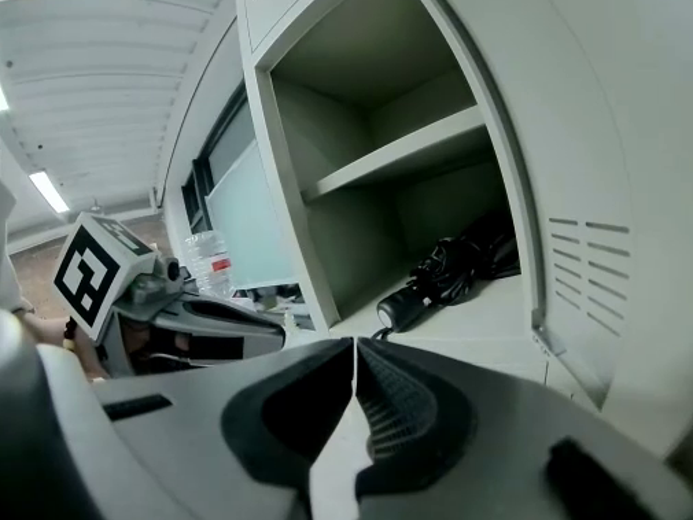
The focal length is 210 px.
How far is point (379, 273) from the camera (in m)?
0.462
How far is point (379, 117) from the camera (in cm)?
57.0
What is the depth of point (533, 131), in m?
0.100
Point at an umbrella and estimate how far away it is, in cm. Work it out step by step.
Location: (449, 268)
Edge pixels: (432, 251), (457, 302)
Size in pixels = sqrt((457 - 432)^2 + (302 - 251)^2) = 57 px
True size ≈ 7.1 cm
Depth = focal length * true size / size in pixels = 210 * 7.1 / 57 = 26.2 cm
